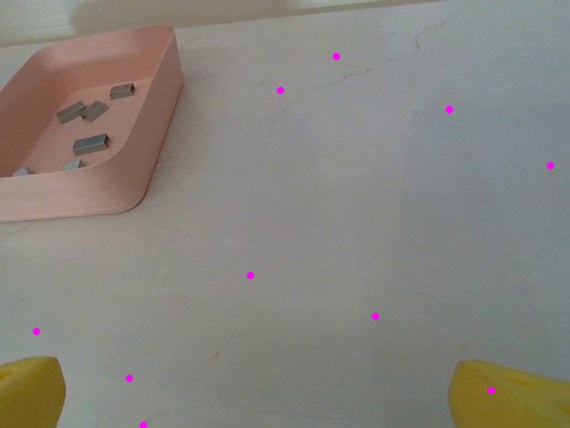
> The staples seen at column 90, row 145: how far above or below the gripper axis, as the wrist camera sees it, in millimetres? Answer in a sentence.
Move 3 millimeters up.
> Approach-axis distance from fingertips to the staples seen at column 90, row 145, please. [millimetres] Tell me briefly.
About 223 millimeters.
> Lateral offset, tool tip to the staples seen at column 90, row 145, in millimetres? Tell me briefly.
Just about 124 millimeters to the left.
